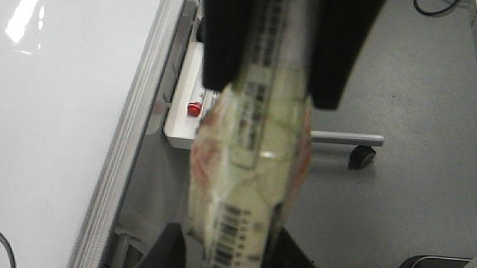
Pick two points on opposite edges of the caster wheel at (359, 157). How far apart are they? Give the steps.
Real span ≈ 7.8 cm
Edge pixels: (349, 168), (370, 147)
Span in pixels = √((370 − 349)² + (168 − 147)²) = 30 px
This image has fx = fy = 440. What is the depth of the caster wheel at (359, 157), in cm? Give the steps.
Depth = focal length × real span / span in pixels = 440 × 7.8 / 30 = 114.4 cm
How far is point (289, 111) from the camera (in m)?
0.084
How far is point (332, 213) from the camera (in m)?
1.117
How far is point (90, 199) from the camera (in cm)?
27.7
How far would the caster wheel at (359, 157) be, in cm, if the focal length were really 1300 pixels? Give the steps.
Depth = focal length × real span / span in pixels = 1300 × 7.8 / 30 = 338.0 cm
